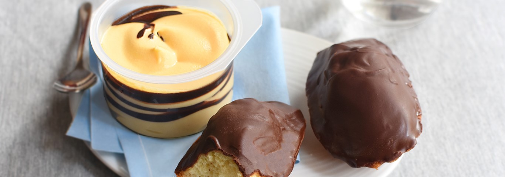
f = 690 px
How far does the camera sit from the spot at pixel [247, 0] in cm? 36.7 cm.
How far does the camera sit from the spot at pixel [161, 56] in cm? 34.4 cm.
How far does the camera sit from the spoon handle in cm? 44.2 cm.
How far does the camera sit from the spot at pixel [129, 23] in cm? 37.1 cm.
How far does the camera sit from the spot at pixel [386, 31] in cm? 47.7 cm.
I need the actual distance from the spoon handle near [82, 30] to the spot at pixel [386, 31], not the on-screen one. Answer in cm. 20.4 cm.
